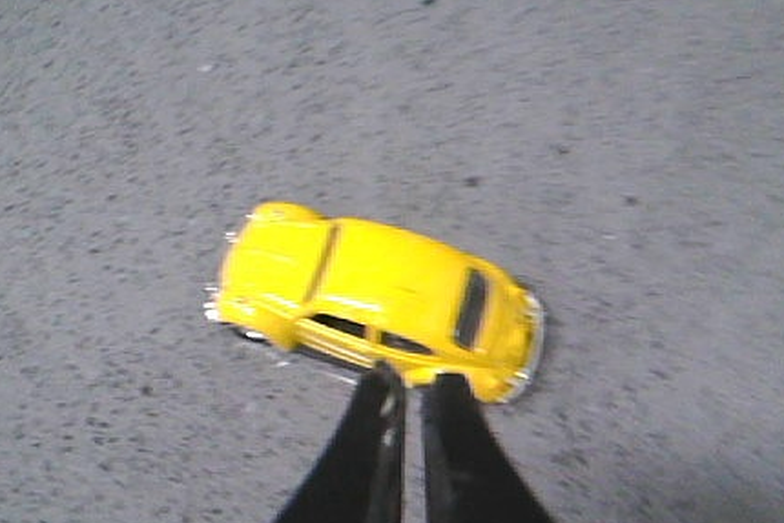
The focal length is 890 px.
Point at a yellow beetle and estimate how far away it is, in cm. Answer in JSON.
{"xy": [361, 294], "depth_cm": 27.8}
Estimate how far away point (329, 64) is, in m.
0.367
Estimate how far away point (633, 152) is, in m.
0.348
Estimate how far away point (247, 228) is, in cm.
30.9
